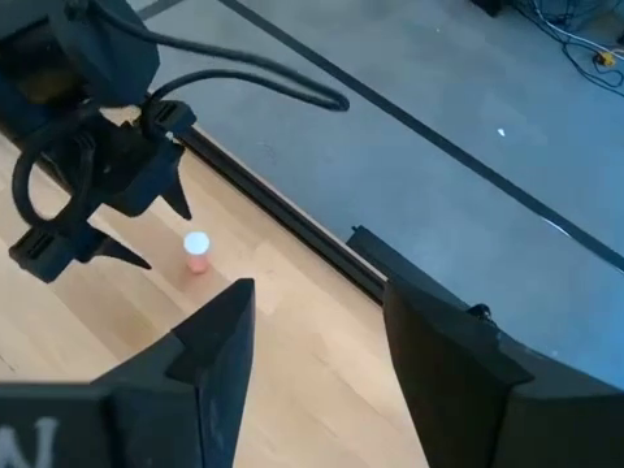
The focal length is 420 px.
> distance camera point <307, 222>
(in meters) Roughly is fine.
0.53 meters
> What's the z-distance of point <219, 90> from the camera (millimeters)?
1801 millimeters
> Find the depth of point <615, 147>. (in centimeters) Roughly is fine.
212 centimeters
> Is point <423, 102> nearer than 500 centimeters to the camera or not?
yes
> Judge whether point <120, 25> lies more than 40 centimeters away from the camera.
no
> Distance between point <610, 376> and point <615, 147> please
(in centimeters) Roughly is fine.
116 centimeters
